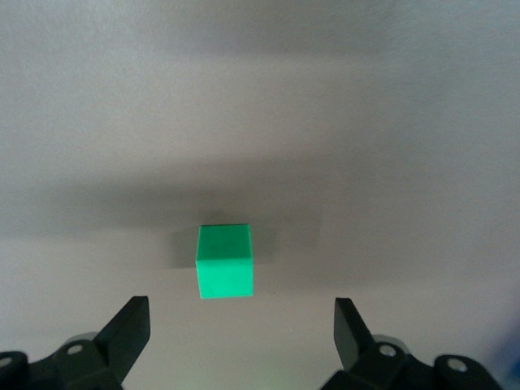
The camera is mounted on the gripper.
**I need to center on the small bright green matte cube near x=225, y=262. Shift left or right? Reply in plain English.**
Horizontally, the small bright green matte cube near x=225, y=262 is offset from the gripper to the left.

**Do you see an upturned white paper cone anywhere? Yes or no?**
No.

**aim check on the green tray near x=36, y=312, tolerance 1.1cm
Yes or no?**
I can't see the green tray here.

